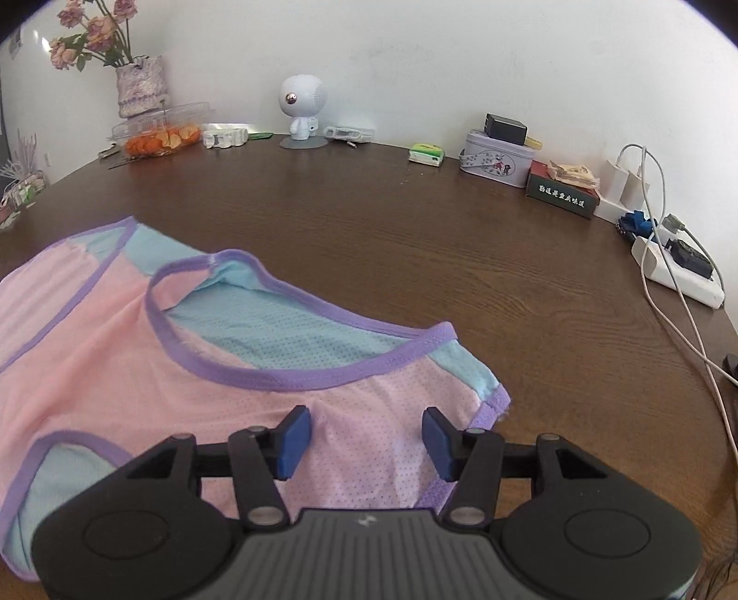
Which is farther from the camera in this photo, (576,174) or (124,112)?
(124,112)

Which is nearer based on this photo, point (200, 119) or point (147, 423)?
point (147, 423)

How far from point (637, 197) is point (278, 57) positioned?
0.678 meters

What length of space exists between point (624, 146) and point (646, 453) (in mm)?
493

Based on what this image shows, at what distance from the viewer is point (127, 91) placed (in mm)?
503

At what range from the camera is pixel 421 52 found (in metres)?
0.413

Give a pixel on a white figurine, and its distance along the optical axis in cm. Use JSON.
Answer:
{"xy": [302, 110], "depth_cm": 46.2}

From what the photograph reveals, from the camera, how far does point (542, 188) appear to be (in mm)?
404

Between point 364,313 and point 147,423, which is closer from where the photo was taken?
point 147,423

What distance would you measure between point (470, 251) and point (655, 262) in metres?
0.237

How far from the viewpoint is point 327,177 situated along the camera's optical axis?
1.348 feet

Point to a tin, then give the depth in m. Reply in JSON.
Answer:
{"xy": [498, 161], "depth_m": 0.430}

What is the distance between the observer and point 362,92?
497 mm

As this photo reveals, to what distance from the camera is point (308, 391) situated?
0.558 ft

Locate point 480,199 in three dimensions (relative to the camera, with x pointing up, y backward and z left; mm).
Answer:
(170, -391, -139)

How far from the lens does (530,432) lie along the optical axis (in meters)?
0.169

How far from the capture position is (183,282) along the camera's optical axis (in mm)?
221

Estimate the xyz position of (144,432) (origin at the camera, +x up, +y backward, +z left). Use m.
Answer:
(-0.053, -0.151, 0.121)

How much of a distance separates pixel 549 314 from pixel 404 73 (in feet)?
1.560
